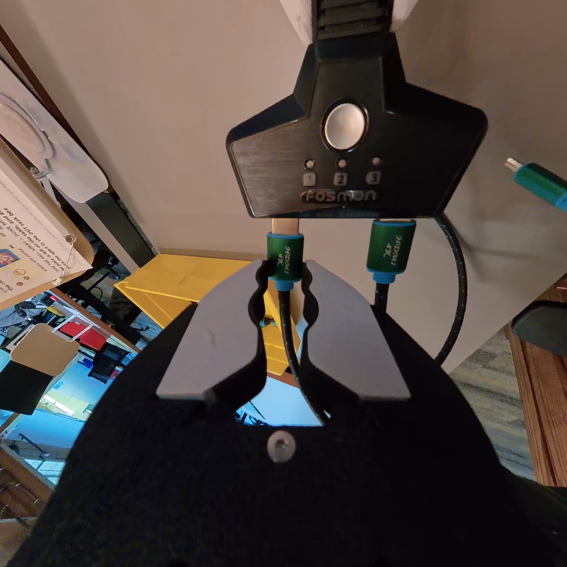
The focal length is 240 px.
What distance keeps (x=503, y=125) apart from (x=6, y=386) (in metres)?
2.124

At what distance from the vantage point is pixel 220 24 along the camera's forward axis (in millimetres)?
181

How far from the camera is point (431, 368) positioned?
6.9 cm

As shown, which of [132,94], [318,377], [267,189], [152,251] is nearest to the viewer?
[318,377]

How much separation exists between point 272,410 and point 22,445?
7.053 m

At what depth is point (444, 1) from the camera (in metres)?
0.134

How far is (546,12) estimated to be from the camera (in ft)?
0.409

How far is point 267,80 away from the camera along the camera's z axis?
7.70 inches

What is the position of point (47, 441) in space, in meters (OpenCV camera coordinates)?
(-4.904, 3.268, 4.935)

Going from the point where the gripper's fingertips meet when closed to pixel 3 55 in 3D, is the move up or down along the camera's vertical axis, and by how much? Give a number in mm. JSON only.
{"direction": "up", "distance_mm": 256}

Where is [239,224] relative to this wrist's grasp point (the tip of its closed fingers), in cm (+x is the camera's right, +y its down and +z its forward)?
(-6.2, -7.3, 19.3)

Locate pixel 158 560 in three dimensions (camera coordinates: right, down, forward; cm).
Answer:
(-1.9, 4.2, 3.6)

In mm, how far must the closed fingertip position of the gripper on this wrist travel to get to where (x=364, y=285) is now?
217

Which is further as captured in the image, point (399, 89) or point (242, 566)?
point (399, 89)

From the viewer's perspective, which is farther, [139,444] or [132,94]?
[132,94]

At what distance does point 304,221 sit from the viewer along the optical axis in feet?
0.944

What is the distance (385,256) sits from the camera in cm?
11.7

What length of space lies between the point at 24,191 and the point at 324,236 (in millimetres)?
358

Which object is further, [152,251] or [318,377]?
[152,251]

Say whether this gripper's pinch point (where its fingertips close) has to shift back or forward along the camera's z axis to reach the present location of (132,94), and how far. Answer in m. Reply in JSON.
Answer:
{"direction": "forward", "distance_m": 0.108}

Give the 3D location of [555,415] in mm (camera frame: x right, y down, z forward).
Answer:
(656, 319, 573)

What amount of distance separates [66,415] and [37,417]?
51.9cm

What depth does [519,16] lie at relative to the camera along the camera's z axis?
0.128m

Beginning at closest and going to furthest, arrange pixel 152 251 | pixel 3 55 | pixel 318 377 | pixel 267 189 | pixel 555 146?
1. pixel 318 377
2. pixel 267 189
3. pixel 555 146
4. pixel 3 55
5. pixel 152 251

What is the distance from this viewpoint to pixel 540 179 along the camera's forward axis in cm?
12.9

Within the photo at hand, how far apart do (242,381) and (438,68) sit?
0.719ft

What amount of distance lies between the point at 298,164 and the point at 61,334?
2123mm
